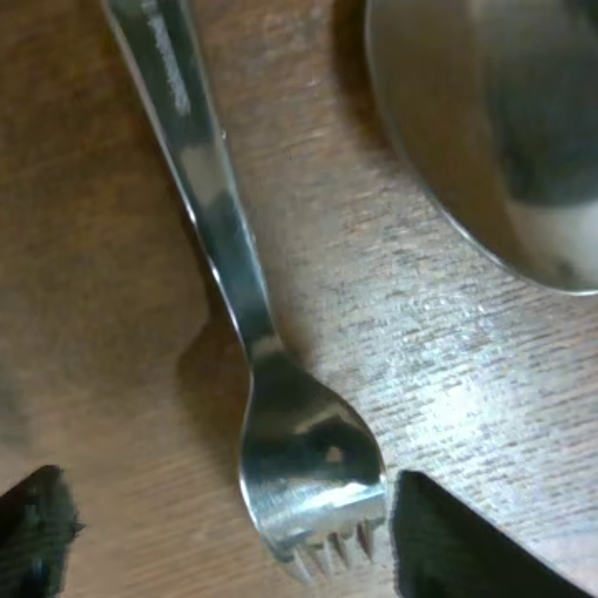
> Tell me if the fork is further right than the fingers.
Yes.
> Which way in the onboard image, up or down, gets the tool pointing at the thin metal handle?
Up.
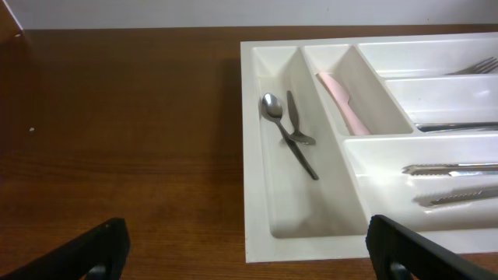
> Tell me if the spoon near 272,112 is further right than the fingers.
Yes.
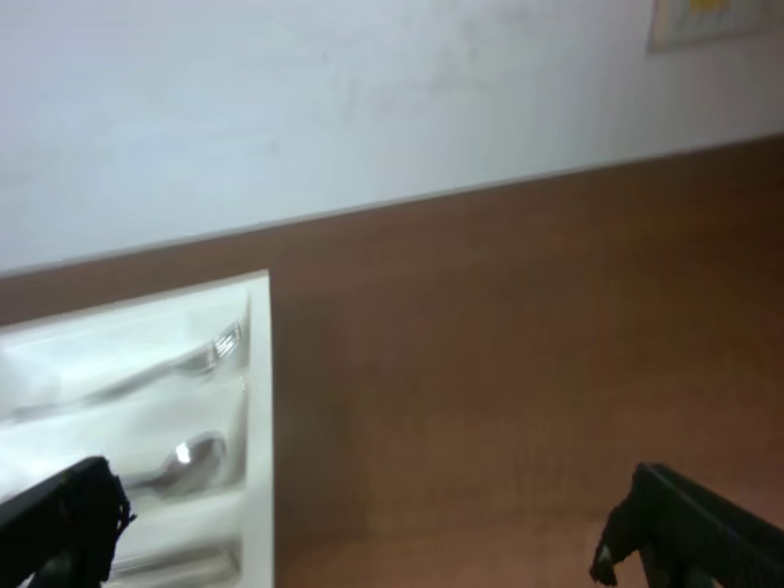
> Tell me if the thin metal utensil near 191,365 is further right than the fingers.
No.
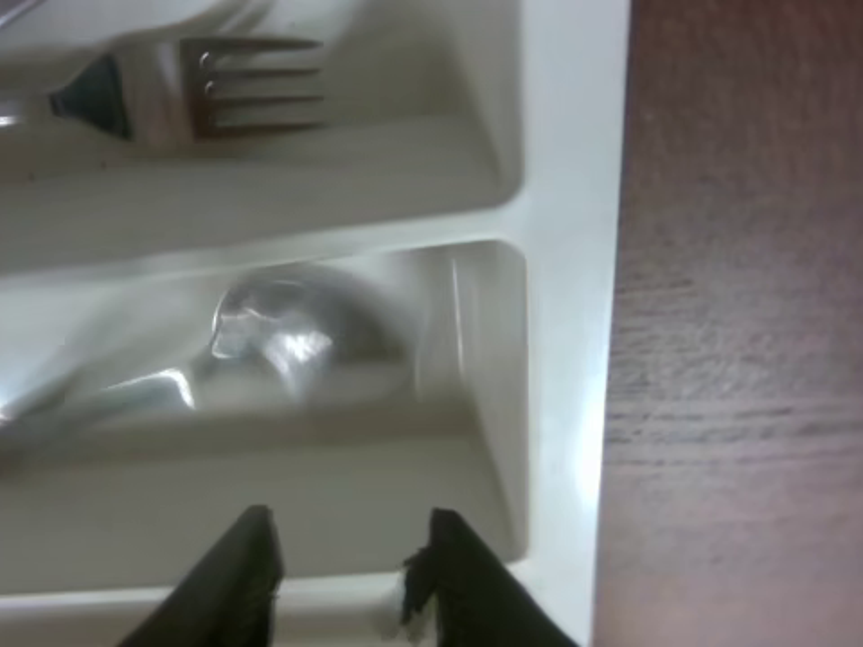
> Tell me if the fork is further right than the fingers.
No.
